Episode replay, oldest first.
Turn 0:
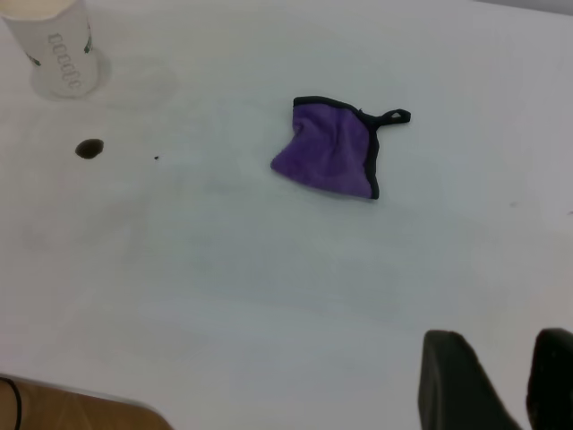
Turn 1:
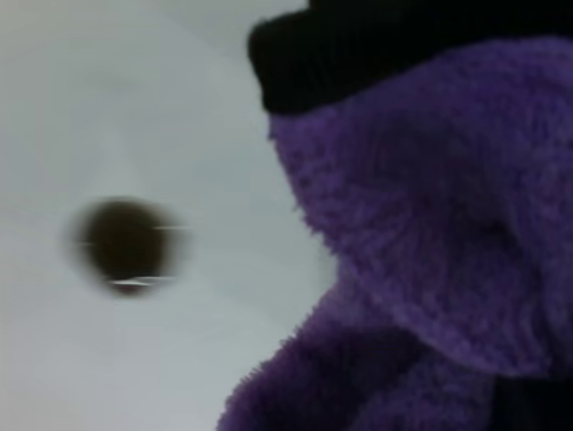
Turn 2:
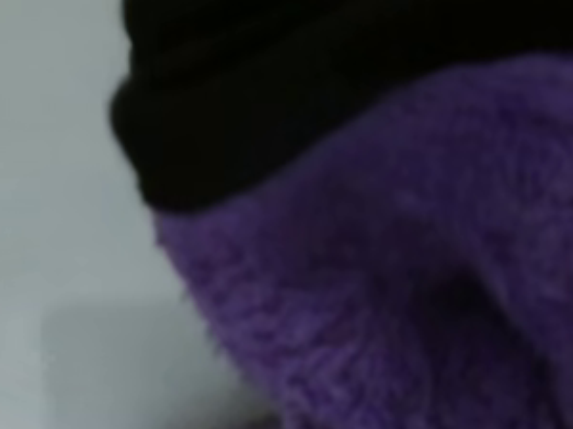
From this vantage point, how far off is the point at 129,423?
Approx. 13.9 cm.
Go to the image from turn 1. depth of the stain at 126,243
Approx. 21.9 cm.
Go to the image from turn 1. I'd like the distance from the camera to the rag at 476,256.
Approx. 11.2 cm.
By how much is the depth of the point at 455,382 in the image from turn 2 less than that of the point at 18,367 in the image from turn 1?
11.7 cm.
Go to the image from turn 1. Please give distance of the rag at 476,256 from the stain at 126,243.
Approx. 12.6 cm.
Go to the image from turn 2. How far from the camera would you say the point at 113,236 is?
Approx. 13.0 cm.
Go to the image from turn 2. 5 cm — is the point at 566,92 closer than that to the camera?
No.
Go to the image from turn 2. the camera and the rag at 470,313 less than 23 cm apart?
Yes.
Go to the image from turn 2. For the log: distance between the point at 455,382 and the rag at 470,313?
Approx. 0.7 cm.
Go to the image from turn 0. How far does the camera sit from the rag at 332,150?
Approx. 56.3 cm.
